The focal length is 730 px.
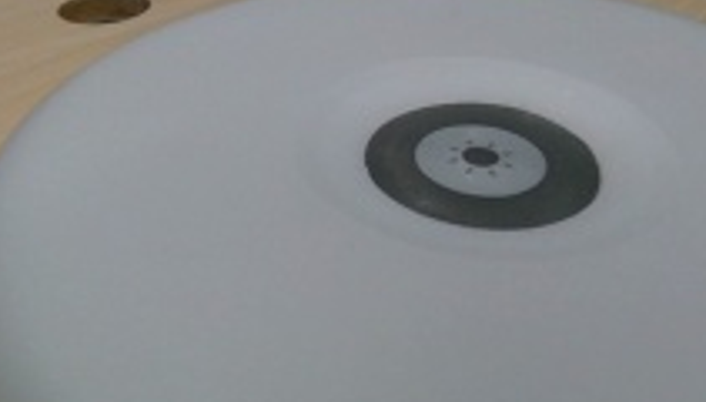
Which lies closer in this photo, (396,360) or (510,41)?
(396,360)

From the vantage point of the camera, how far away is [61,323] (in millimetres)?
44

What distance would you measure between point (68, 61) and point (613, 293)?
346 millimetres

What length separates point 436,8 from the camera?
0.244 ft

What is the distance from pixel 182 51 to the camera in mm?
68

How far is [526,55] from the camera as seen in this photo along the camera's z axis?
68 millimetres

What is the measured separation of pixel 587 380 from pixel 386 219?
0.057 feet

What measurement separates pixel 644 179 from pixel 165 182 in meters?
0.04

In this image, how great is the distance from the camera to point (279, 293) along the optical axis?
0.149 ft

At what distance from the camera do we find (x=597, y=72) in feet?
0.21

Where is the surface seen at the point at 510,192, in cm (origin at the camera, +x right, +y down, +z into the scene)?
(1.2, -0.1, 5.4)

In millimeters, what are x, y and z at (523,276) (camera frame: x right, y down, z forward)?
(11, 5, 46)

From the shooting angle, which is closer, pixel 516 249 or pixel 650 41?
pixel 516 249

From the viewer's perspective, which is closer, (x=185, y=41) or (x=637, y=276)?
(x=637, y=276)

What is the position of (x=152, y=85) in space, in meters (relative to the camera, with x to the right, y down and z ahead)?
(-0.017, -0.010, 0.063)

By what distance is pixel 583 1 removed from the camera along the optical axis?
0.08 meters

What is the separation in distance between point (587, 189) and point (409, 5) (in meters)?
0.03

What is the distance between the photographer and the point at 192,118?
6.0 centimetres

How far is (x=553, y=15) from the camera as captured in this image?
0.07m
